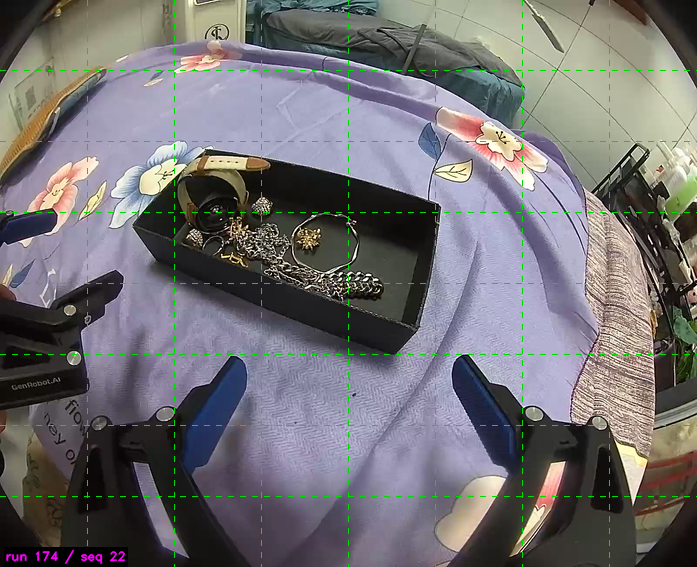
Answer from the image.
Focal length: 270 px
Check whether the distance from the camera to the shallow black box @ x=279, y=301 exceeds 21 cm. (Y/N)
N
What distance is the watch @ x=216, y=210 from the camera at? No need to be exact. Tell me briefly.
I'd estimate 19 cm.
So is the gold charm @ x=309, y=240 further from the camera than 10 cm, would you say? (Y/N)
Y
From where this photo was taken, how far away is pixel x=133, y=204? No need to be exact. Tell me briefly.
It's roughly 19 cm from the lens.
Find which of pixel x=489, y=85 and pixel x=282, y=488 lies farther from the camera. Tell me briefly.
That's pixel x=489, y=85.
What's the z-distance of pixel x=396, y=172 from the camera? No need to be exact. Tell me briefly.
24 cm.
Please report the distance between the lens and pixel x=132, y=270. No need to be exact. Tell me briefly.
Around 16 cm.
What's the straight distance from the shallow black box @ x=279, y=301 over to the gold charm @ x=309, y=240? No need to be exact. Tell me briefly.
Straight line: 6 cm.
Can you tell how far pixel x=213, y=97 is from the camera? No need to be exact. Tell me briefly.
I'd estimate 30 cm.
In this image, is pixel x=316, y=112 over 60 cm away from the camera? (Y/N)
N
